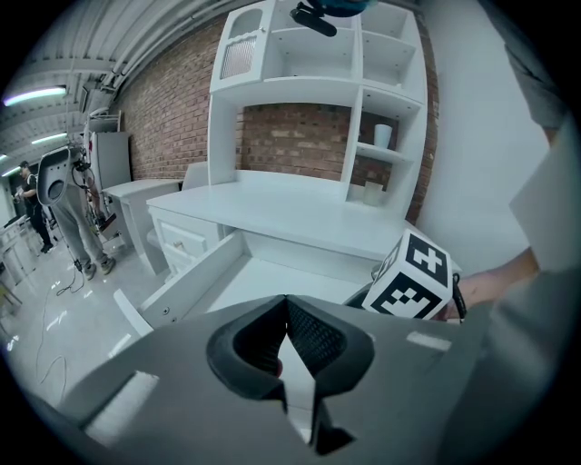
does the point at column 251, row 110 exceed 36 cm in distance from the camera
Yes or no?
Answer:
yes
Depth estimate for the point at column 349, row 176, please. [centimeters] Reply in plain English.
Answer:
The range from the camera to the point at column 349, row 176 is 51.3 cm.
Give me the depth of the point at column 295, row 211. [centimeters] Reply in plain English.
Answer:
In camera coordinates, the point at column 295, row 211 has a depth of 40.7 cm.
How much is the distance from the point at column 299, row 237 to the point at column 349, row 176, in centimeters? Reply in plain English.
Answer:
The real-world distance between the point at column 299, row 237 and the point at column 349, row 176 is approximately 40.5 cm.
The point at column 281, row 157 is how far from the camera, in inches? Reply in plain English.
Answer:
The distance between the lens and the point at column 281, row 157 is 33.4 in.
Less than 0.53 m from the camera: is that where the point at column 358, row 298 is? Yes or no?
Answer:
yes
